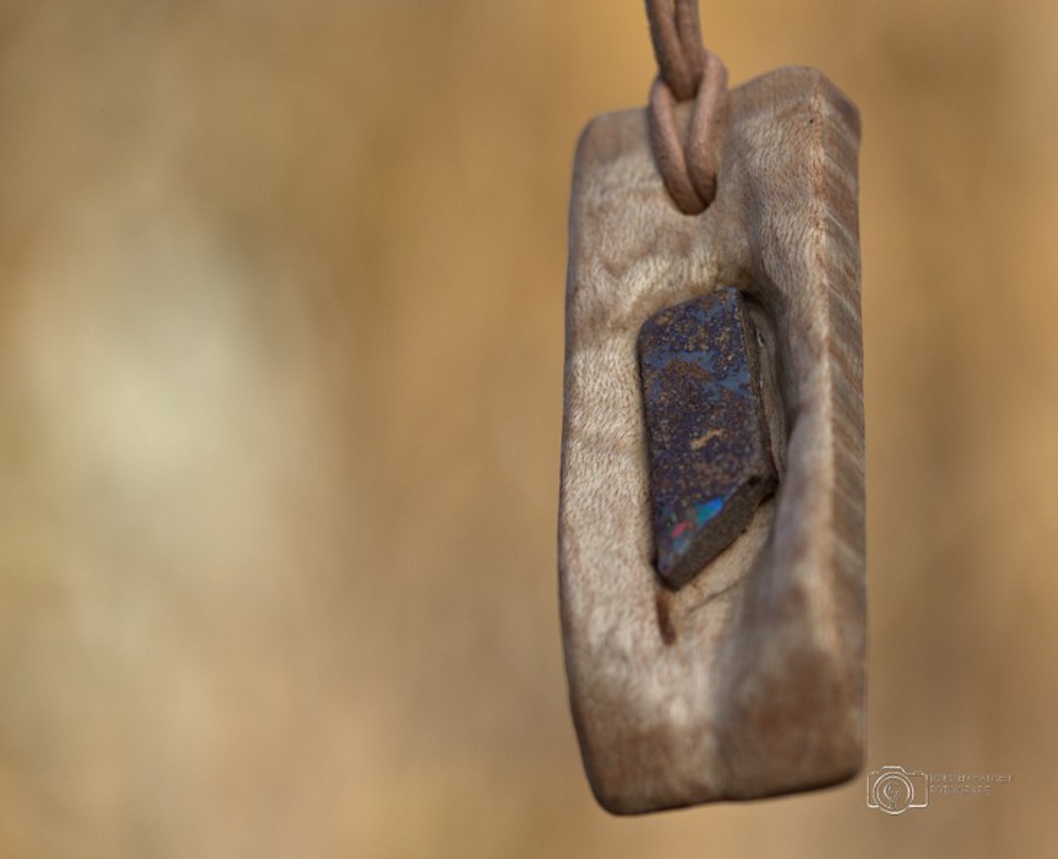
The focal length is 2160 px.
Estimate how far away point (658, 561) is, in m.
0.144
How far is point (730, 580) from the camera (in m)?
0.143
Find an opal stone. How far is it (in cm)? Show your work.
Pixel: (703, 428)
Endpoints: (694, 576), (706, 295)
Apparent size = √((706 − 694)² + (576 − 295)²) = 281 px
Physical size ≈ 1.9 cm
Distance = focal length × physical size / apparent size = 2160 × 1.9 / 281 = 14.6 cm
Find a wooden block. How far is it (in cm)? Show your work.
Pixel: (802, 548)
Endpoints: (704, 797), (733, 91)
Apparent size = √((733 − 704)² + (797 − 91)²) = 707 px
Physical size ≈ 4.7 cm
Distance = focal length × physical size / apparent size = 2160 × 4.7 / 707 = 14.4 cm
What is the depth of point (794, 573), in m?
0.136
